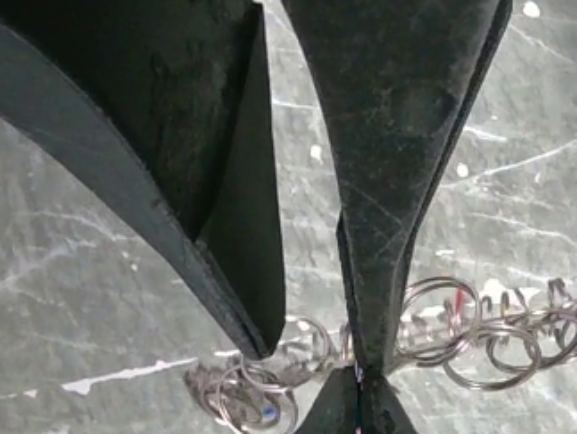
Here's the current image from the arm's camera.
> What's the distance from my viewpoint to the spot at (190,204), in millimeters? Leave out the unit.
112
> closest to cam between the spot at (570,417) and the spot at (370,90)?
spot at (370,90)
> The spot at (113,127) vs the spot at (336,15), which is nearer the lens?
spot at (336,15)
> How far from the spot at (190,204) is the spot at (111,184), in millimeters? Leave out the unit.
12
> Tell me which of the spot at (70,247) and the spot at (111,184) is more distant from the lens.
spot at (70,247)
